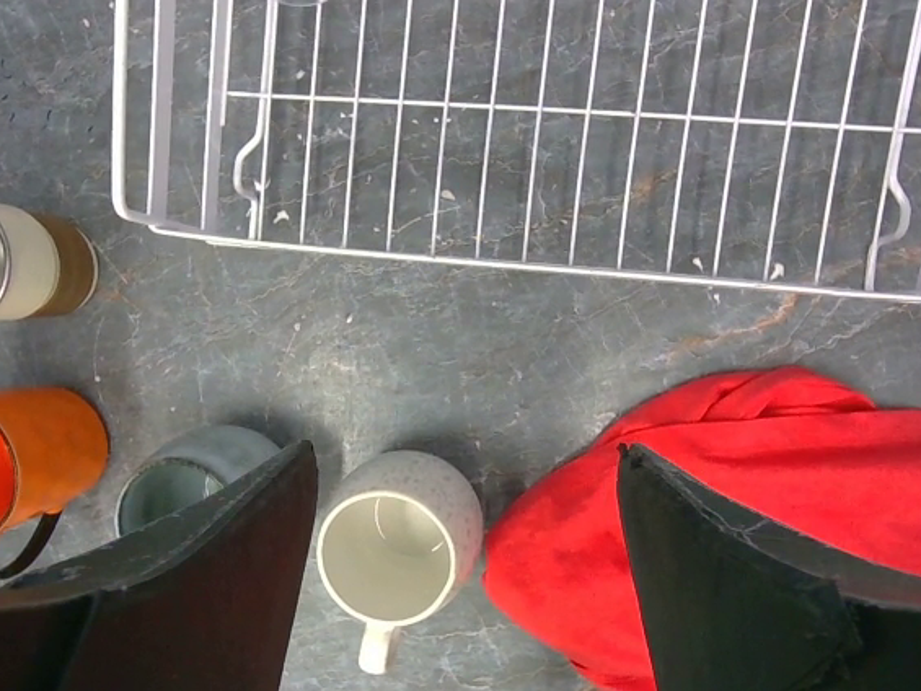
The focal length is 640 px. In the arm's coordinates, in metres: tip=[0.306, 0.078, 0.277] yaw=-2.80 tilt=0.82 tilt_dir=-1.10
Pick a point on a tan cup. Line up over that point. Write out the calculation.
Tan cup: pixel (25, 264)
Going straight down, the gripper lands at: (522, 387)
Error right in the picture ≈ -0.289 m
Error up in the picture ≈ 0.074 m
Picture right, in the arm's axes = (cos(yaw), sin(yaw)) = (cos(-2.80), sin(-2.80)) = (-0.942, -0.335)
Picture up, in the arm's axes = (-sin(yaw), cos(yaw)) = (0.335, -0.942)
Move = error right × picture right + error up × picture up = -0.289 × (-0.942, -0.335) + 0.074 × (0.335, -0.942) = (0.297, 0.027) m
Goal = tip + move = (0.306, 0.078) + (0.297, 0.027) = (0.603, 0.105) m
Length of the move = √(0.297² + 0.027²) = 0.298 m
Lined up before the move (within 0.02 m)? 0.298 ≥ 0.02, so no
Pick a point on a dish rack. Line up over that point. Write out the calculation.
Dish rack: pixel (778, 145)
Going straight down, the gripper lands at: (522, 387)
Error right in the picture ≈ 0.152 m
Error up in the picture ≈ 0.147 m
Picture right, in the arm's axes = (cos(yaw), sin(yaw)) = (cos(-2.80), sin(-2.80)) = (-0.942, -0.335)
Picture up, in the arm's axes = (-sin(yaw), cos(yaw)) = (0.335, -0.942)
Move = error right × picture right + error up × picture up = 0.152 × (-0.942, -0.335) + 0.147 × (0.335, -0.942) = (-0.094, -0.189) m
Goal = tip + move = (0.306, 0.078) + (-0.094, -0.189) = (0.212, -0.111) m
Length of the move = √((-0.094)² + (-0.189)²) = 0.211 m
Lined up before the move (within 0.02 m)? 0.211 ≥ 0.02, so no
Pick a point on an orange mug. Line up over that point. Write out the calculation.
Orange mug: pixel (28, 447)
Going straight down, the gripper lands at: (522, 387)
Error right in the picture ≈ -0.294 m
Error up in the picture ≈ -0.035 m
Picture right, in the arm's axes = (cos(yaw), sin(yaw)) = (cos(-2.80), sin(-2.80)) = (-0.942, -0.335)
Picture up, in the arm's axes = (-sin(yaw), cos(yaw)) = (0.335, -0.942)
Move = error right × picture right + error up × picture up = -0.294 × (-0.942, -0.335) + (-0.035) × (0.335, -0.942) = (0.265, 0.131) m
Goal = tip + move = (0.306, 0.078) + (0.265, 0.131) = (0.571, 0.209) m
Length of the move = √(0.265² + 0.131²) = 0.296 m
Lined up before the move (within 0.02 m)? 0.296 ≥ 0.02, so no
